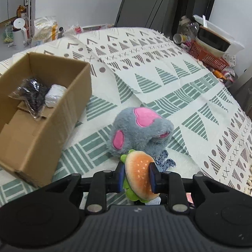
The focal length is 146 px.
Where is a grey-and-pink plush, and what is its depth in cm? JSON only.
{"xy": [139, 133], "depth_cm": 19.6}
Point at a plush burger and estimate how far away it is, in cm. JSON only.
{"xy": [140, 176], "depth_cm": 13.2}
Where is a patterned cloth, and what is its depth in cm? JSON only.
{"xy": [178, 94], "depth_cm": 38.3}
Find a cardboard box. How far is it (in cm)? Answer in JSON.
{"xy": [31, 121], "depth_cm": 22.7}
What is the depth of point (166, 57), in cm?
46.5
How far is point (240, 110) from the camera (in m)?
0.447
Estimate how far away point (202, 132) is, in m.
0.324
